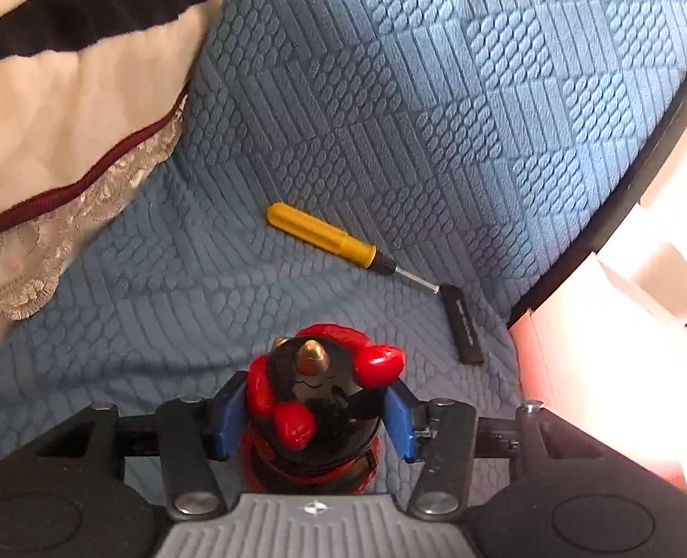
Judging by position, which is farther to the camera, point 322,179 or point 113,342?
point 322,179

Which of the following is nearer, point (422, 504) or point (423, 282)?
point (422, 504)

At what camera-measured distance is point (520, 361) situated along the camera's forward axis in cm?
35.3

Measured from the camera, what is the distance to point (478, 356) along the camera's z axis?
0.326 m

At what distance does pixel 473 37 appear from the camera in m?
0.252

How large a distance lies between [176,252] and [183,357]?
81 mm

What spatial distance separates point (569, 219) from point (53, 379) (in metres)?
0.391

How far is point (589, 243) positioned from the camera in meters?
0.330

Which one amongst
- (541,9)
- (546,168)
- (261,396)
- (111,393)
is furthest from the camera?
(546,168)

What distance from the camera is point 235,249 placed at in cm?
29.0

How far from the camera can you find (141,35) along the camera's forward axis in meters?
0.182

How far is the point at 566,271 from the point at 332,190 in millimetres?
226

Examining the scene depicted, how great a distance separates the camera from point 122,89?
7.37 inches

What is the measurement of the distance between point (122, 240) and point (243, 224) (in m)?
0.099

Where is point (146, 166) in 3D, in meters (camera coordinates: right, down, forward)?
(-0.141, -0.083, 0.266)

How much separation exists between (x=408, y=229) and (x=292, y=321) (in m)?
0.143

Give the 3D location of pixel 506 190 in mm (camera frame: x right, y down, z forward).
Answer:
(139, -75, 326)

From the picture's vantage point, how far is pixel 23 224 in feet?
0.498

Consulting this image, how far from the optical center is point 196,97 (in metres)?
0.280

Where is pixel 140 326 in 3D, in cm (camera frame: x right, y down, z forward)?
(-11.3, 2.6, 21.0)

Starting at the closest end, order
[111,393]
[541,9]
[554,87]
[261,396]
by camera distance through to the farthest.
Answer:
[261,396] → [111,393] → [541,9] → [554,87]

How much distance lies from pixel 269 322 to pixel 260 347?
0.069 feet

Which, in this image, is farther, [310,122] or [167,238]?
[310,122]
